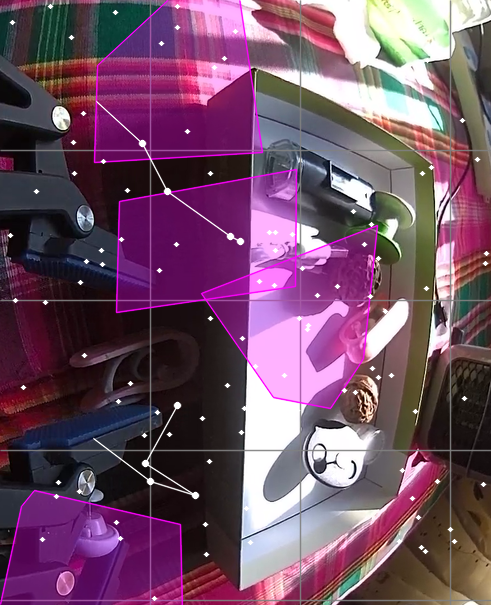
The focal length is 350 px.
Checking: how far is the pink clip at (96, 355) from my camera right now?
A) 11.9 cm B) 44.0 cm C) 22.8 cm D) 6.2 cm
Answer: A)
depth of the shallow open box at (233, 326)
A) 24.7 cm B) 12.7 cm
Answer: B)
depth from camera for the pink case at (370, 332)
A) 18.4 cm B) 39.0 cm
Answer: A)
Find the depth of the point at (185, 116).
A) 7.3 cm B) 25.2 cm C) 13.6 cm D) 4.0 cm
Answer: C)
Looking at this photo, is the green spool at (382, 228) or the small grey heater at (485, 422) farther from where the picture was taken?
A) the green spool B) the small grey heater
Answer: B)
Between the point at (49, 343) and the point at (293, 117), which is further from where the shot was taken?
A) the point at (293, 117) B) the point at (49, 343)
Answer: A)
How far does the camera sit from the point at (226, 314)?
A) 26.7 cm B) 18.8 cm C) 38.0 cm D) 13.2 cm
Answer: D)
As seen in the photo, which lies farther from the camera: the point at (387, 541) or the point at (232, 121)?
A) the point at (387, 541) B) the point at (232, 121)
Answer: A)
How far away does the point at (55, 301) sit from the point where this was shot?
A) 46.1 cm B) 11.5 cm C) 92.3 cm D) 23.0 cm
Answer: B)
